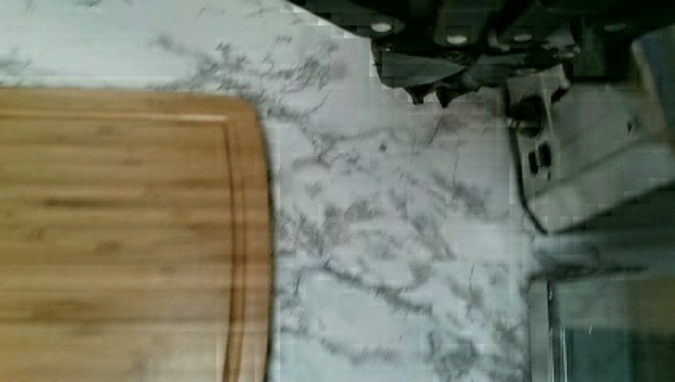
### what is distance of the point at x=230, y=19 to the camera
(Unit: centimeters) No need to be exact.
40 centimeters

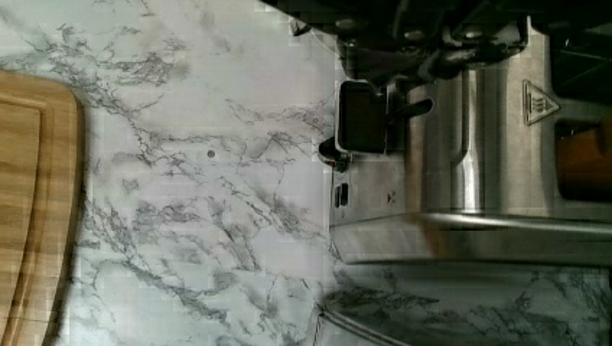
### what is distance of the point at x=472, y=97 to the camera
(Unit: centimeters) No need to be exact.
21 centimeters

